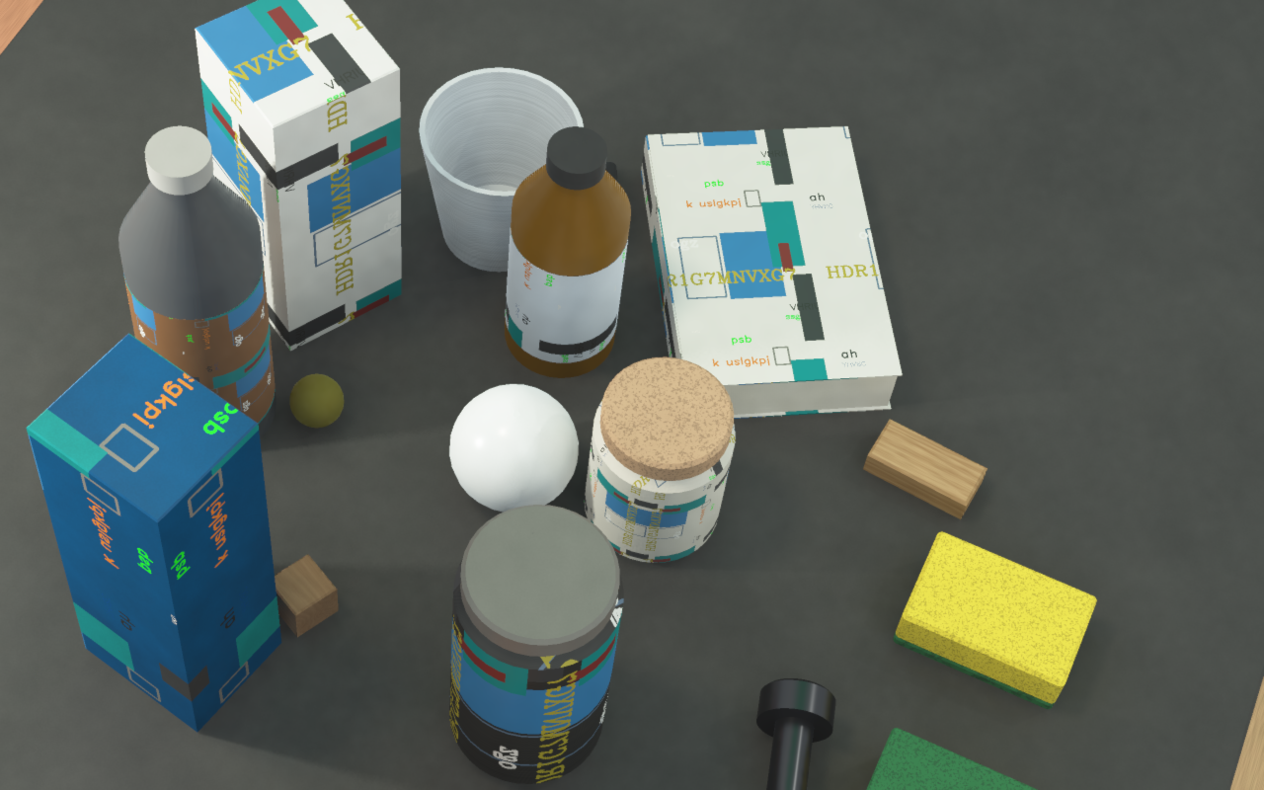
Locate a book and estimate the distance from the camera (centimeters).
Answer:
(770,269), 125.0 centimeters

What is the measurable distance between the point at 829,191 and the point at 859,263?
2.03 inches

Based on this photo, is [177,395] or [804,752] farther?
[804,752]

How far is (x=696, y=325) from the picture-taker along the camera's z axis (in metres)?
1.23

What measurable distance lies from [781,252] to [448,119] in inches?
7.79

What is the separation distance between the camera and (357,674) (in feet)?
3.72

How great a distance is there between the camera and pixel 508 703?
103.2cm

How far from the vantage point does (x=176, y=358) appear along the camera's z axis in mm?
1118

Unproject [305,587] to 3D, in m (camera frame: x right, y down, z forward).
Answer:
(-0.163, 0.096, 1.131)

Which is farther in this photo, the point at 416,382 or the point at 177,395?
the point at 416,382

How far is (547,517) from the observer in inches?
40.06

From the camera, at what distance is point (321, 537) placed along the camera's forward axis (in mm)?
1176

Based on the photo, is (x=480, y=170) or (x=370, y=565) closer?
(x=370, y=565)

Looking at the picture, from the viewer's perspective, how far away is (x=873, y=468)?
1218 mm

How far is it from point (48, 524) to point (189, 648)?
0.545 ft

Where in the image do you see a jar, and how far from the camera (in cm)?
(533, 643), 98.5 cm

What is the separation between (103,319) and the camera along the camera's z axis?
1.24 metres

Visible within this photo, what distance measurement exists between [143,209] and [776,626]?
382 mm

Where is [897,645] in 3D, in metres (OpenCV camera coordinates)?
(0.137, 0.129, 1.169)
